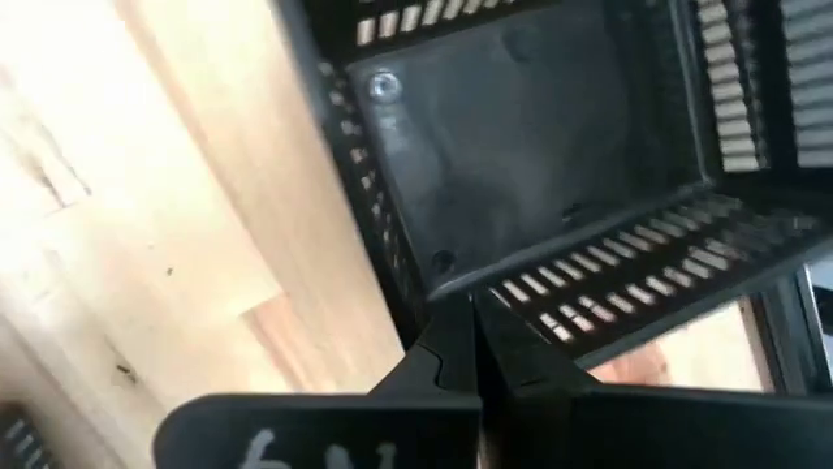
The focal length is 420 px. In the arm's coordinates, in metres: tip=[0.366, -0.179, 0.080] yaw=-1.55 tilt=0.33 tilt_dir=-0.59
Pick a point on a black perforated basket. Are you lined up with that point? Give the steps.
Black perforated basket: at (522, 143)
Where the gripper would land: (413, 263)
Gap right in the image: about 0.049 m
Gap up in the image: about 0.052 m
Image right, in the arm's axes = (cos(yaw), sin(yaw)) = (cos(-1.55), sin(-1.55)) = (0.021, -1.000)
Image up, in the arm's axes = (-sin(yaw), cos(yaw)) = (1.000, 0.021)
Move = gap right * image right + gap up * image up = 0.049 * (0.021, -1.000) + 0.052 * (1.000, 0.021) = (0.053, -0.048) m
Target = tip + move = (0.366, -0.179) + (0.053, -0.048) = (0.419, -0.227) m
Length of the move = sqrt(0.053^2 + (-0.048)^2) = 0.072 m
Lined up (within 0.02 m)? 0.072 >= 0.02, so no
